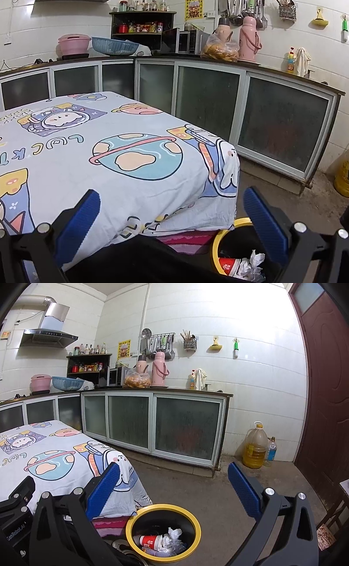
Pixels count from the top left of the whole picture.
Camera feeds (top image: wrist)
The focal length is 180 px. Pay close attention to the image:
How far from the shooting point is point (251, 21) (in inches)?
44.13

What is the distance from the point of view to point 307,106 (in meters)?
0.828

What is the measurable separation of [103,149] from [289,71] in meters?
1.502

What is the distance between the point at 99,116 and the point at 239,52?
3.973 ft

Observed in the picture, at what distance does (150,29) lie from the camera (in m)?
1.988

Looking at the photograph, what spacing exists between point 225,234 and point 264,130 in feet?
2.660

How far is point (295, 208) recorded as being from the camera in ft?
2.905

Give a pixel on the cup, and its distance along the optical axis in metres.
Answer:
(229,265), 0.481 metres

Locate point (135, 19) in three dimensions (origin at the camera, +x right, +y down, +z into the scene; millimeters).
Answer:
(-517, -1619, 1938)

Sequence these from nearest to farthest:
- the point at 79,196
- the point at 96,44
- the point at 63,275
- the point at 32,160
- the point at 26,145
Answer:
1. the point at 63,275
2. the point at 79,196
3. the point at 32,160
4. the point at 26,145
5. the point at 96,44

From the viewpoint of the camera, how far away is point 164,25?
194.4 centimetres

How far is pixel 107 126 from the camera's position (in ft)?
1.475

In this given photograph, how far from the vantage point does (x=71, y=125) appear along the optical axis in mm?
448

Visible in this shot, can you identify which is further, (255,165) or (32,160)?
(255,165)

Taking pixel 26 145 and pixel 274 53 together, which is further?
pixel 274 53

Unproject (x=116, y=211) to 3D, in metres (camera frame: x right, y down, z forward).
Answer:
(-0.078, 0.095, 0.220)

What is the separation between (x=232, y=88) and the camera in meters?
1.125

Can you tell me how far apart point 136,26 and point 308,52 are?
2.000 metres

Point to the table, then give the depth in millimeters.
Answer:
(70, 152), 314 millimeters
